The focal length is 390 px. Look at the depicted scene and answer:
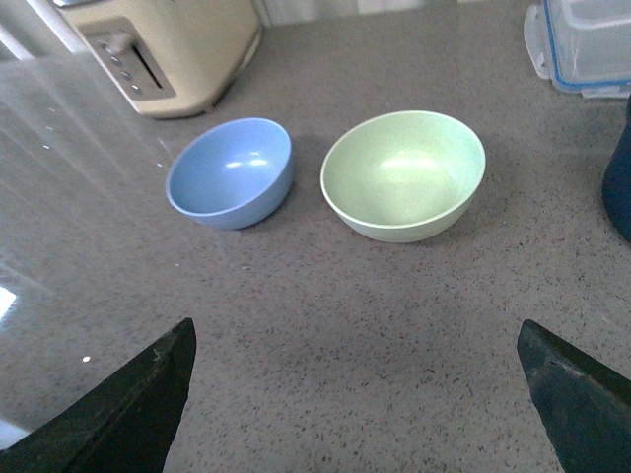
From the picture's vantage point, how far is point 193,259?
39.6cm

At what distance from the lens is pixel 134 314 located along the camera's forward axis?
374 millimetres

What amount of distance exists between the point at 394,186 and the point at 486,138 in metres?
0.110

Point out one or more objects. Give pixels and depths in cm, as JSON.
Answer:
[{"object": "blue bowl", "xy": [232, 173], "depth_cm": 43.6}, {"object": "green bowl", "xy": [404, 174], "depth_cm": 37.3}]

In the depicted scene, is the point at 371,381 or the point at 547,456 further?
the point at 371,381

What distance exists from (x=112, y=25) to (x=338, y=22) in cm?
33.4

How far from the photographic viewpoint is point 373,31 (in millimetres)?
572

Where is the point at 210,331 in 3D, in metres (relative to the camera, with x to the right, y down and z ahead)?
(-0.092, 0.079, 0.342)

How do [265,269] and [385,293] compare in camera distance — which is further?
[265,269]

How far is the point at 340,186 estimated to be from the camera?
350 millimetres

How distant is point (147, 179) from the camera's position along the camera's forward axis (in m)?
0.497

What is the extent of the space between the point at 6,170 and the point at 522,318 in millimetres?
738

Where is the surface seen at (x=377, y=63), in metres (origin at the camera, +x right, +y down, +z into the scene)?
(0.081, -0.237, 0.520)

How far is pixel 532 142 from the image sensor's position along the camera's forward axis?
0.368 metres

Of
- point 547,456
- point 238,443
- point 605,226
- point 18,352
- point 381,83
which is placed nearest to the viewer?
point 547,456

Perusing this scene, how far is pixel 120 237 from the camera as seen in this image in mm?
444

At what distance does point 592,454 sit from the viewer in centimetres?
7.6

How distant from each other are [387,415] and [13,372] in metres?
0.355
